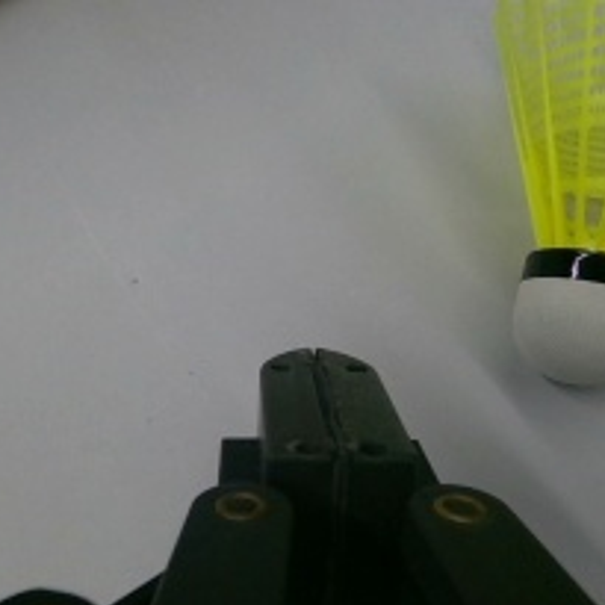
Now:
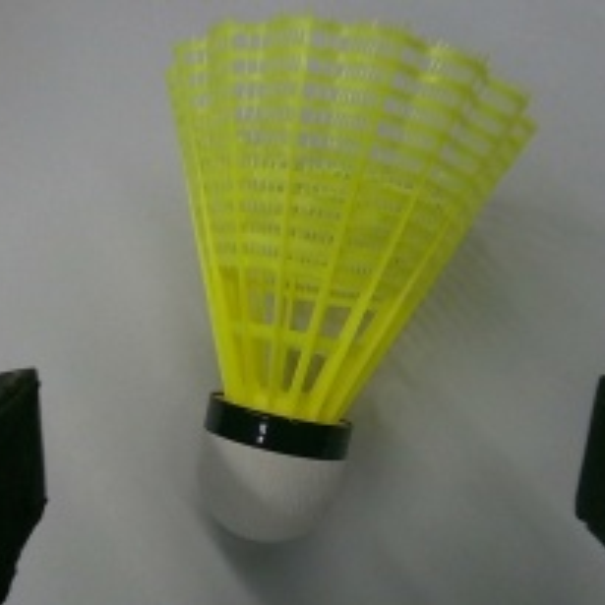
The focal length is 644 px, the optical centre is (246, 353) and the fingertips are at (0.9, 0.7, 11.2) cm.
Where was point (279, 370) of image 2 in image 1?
out of view
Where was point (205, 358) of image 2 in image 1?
[490, 247]
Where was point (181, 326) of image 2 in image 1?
[466, 219]
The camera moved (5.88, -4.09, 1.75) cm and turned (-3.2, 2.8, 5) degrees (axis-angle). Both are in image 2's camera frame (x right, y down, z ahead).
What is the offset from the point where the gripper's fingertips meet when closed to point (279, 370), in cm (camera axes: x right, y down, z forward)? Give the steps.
Same point in image 1: out of view, so can't triangulate
Depth by eye ≈ 10.9 cm
Right of the camera = (x - centre x) * depth / focal length = (279 - 246) * 10.9 / 644 = 0.6 cm
Down from the camera = (y - centre y) * depth / focal length = (370 - 353) * 10.9 / 644 = 0.3 cm
From the fingertips = (right, down, depth) - fingertips = (0.6, 0.3, 10.9) - (0.9, 0.7, 11.2) = (-0.3, -0.4, -0.3) cm
Between the fingers? yes
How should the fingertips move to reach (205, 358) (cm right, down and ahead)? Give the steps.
Same point in image 1: (490, 247)
Lens distortion: small
With the camera's turn undone = (490, 247) rotated by (3.2, -2.8, -5) degrees = (446, 192)
Parallax in x = 446 - 205 = 241 px
Pixels from centre = 446 - 246 = 200 px
Depth = (focal length * move right - pixels from centre * move ahead) / parallax = (644 * 5.88 - 200 * 1.75) / 241 = (3786.72 - 350) / 241 = 3436.72 / 241 = 14.3 cm
Right of the camera = (x - centre x) * depth / focal length = (205 - 246) * 14.3 / 644 = -0.9 cm
Down from the camera = (y - centre y) * depth / focal length = (358 - 353) * 14.3 / 644 = 0.1 cm
From the fingertips = (right, down, depth) - fingertips = (-0.9, 0.1, 14.3) - (0.9, 0.7, 11.2) = (-1.8, -0.6, 3.1) cm
Between the fingers? no
